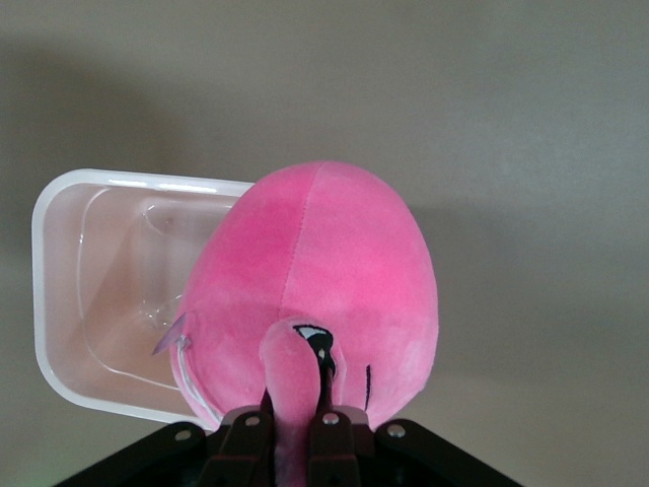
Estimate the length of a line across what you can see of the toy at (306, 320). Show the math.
Real size ~ 15.3 cm
Endpoints: (215, 427), (406, 206)
Apparent size = sqrt((406 - 215)**2 + (427 - 206)**2) = 292 px
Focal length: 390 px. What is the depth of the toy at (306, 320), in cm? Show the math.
Distance = focal length * real size / apparent size = 390 * 15.3 / 292 = 20.4 cm
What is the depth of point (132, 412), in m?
0.384
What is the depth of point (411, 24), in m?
0.430
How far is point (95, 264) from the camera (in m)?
0.443
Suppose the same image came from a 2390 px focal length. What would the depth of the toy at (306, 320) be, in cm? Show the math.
Distance = focal length * real size / apparent size = 2390 * 15.3 / 292 = 125.2 cm
